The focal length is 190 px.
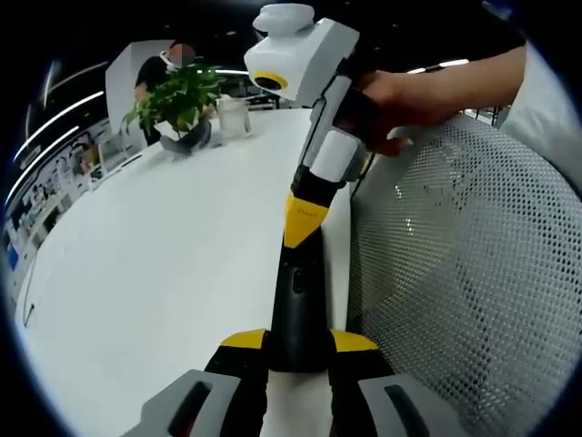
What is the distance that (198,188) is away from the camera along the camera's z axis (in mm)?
296

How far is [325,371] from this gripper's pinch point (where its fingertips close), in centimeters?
5.0

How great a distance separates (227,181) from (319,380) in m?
0.309

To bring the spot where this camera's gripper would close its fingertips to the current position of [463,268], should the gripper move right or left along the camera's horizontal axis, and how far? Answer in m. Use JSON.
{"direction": "right", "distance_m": 0.096}

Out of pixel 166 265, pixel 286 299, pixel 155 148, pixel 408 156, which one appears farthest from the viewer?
pixel 155 148

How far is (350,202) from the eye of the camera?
9.59 inches

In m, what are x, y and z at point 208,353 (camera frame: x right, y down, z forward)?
(-0.068, 0.089, 0.110)

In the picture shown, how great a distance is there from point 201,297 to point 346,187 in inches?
9.31

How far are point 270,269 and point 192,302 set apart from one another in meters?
0.079

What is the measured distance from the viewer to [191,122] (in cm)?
45.9

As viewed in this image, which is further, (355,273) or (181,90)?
(181,90)

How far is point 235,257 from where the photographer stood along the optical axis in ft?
0.594

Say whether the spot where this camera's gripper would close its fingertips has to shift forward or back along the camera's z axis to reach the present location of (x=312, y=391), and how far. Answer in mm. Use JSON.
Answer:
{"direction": "back", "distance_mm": 31}

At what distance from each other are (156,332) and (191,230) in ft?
0.434

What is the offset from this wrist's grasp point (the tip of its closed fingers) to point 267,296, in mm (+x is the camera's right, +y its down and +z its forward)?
(-24, 1, 26)

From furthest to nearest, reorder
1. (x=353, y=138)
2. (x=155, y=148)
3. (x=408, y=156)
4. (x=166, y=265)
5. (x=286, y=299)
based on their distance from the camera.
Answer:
(x=155, y=148) > (x=166, y=265) > (x=408, y=156) > (x=286, y=299) > (x=353, y=138)

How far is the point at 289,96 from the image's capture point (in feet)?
0.373

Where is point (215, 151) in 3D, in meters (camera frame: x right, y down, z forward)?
(-0.232, -0.222, 0.450)

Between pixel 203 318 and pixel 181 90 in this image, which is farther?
pixel 181 90

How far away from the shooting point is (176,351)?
106 millimetres

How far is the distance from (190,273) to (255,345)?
0.121m

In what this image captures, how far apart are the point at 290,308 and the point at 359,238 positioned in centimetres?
11.3

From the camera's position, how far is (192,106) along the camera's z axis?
42.9 cm

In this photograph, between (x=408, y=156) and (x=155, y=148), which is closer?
(x=408, y=156)

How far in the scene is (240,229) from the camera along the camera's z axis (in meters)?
0.211

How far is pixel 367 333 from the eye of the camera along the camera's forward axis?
133mm

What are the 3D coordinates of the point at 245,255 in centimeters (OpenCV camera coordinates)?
(-5.5, 2.1, 18.3)
